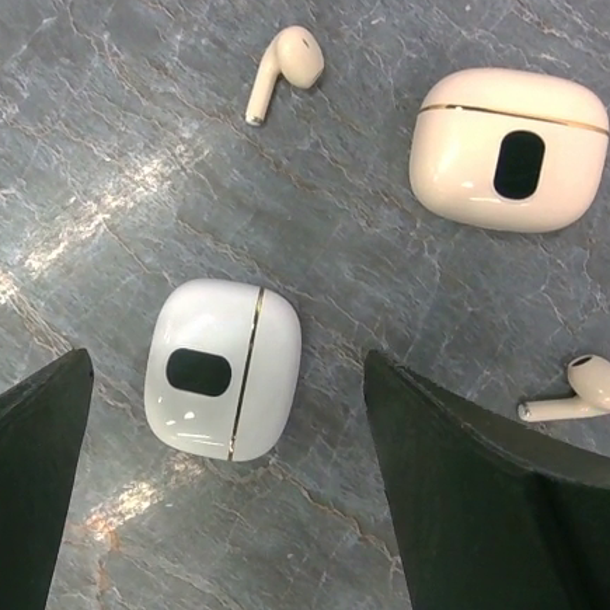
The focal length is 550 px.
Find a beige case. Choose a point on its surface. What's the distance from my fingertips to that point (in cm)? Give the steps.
Where the fingertips would meet: pixel (227, 365), depth ≈ 14.9 cm
Beige case: pixel (484, 119), depth ≈ 15.0 cm
Ahead = object depth − fingertip depth = 15.0 − 14.9 = 0.1 cm
Right of the fingertips ≈ 7.1 cm
Down from the fingertips ≈ -6.7 cm
Total distance = √(ahead² + right² + down²) = √(0.1² + 7.1² + (-6.7)²) = 9.8 cm
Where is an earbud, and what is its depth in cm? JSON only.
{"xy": [295, 56], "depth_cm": 16.4}
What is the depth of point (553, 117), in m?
0.149
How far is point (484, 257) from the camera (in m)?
0.174
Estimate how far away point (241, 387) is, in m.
0.157
